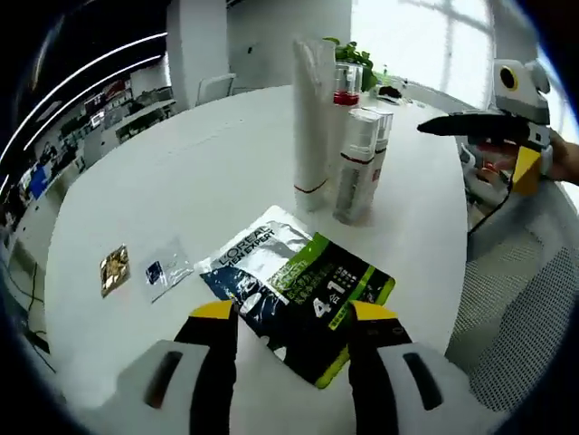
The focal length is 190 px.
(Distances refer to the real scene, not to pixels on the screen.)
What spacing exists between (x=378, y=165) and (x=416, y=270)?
12.0 cm

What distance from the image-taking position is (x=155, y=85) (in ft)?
11.130

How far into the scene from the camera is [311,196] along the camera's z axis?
0.697ft

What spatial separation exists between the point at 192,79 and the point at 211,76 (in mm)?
320

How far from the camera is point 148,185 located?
0.298 meters

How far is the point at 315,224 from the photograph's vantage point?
0.713 feet

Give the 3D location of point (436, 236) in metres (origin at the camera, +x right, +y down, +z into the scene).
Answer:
(0.183, 0.026, 0.195)

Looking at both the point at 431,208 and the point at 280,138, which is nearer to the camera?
the point at 431,208

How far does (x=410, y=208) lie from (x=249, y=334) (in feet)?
0.813

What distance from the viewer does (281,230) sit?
20.9 centimetres

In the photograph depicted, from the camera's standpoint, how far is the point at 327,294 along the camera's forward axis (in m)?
0.155

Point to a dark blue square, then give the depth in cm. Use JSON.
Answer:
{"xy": [156, 272], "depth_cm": 17.1}

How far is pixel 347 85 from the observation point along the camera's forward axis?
164mm

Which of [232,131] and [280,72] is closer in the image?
[232,131]

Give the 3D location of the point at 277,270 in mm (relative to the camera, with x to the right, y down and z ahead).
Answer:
(-15, 50, 173)

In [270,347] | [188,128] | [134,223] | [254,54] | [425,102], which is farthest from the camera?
[254,54]

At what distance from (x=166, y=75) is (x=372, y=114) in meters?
6.230

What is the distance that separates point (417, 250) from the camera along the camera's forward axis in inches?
7.26
